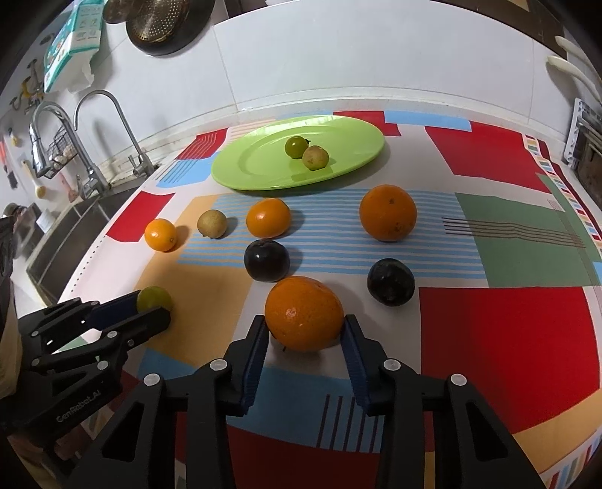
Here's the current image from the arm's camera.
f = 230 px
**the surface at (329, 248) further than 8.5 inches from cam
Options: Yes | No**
No

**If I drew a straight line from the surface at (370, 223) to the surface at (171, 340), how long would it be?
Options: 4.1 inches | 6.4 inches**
6.4 inches

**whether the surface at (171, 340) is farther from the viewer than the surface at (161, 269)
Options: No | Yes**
No

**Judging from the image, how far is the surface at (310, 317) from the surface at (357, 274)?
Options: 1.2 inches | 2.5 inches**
2.5 inches

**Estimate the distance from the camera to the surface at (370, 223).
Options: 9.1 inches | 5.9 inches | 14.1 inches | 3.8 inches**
5.9 inches

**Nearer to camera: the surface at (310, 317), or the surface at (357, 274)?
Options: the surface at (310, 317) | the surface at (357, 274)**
the surface at (310, 317)

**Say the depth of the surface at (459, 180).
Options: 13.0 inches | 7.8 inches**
7.8 inches

